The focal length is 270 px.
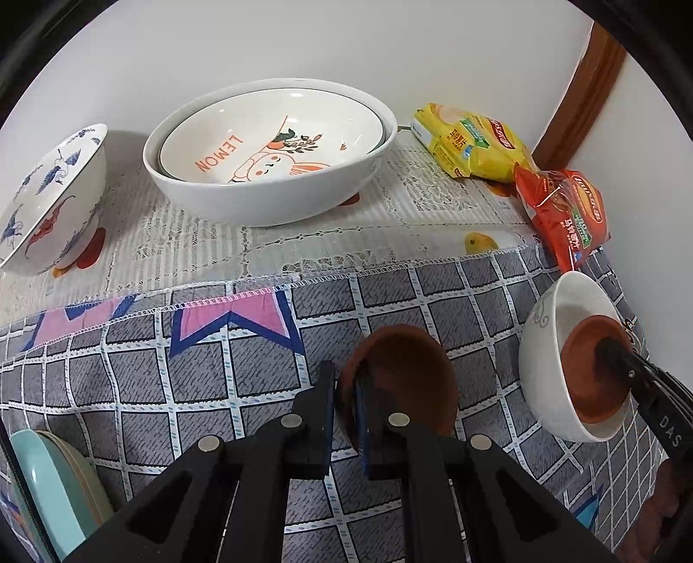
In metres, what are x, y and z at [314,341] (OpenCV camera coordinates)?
(-0.016, 0.023, 0.151)

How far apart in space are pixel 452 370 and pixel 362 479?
0.077 m

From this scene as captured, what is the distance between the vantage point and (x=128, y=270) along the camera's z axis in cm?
15.9

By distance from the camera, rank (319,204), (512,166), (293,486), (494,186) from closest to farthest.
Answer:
1. (293,486)
2. (319,204)
3. (512,166)
4. (494,186)

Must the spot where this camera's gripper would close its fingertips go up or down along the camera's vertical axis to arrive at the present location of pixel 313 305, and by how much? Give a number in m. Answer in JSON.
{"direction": "up", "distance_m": 0.032}

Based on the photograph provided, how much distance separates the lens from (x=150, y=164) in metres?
0.126

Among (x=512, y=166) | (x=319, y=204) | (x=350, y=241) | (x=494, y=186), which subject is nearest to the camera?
(x=319, y=204)

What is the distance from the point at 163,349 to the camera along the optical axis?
12.9 centimetres

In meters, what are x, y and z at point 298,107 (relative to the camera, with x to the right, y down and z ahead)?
(-0.045, -0.197, 0.215)

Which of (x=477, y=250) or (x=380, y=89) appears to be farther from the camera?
(x=380, y=89)

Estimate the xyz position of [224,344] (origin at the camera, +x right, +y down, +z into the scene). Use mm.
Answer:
(-68, 25, 142)

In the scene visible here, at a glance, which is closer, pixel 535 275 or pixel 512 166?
pixel 535 275

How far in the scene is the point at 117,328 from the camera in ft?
0.401

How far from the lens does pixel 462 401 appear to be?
0.147m

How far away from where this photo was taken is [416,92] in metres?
0.259

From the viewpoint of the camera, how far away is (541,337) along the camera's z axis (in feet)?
0.402

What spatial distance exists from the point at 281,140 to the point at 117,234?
0.599 ft

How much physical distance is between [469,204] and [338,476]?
0.259 m

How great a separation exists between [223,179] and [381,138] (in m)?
0.133

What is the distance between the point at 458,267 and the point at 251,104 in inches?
9.74

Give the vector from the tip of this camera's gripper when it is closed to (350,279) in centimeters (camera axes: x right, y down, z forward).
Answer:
(0.5, -4.8, 3.6)

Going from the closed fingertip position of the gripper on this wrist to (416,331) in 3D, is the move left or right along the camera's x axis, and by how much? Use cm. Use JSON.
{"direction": "right", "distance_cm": 3.7}

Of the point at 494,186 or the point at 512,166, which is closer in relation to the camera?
the point at 512,166

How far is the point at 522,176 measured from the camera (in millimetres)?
206

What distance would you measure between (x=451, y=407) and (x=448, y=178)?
0.771 ft

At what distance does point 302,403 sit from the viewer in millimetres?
87

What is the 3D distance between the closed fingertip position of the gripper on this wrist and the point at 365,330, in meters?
0.034
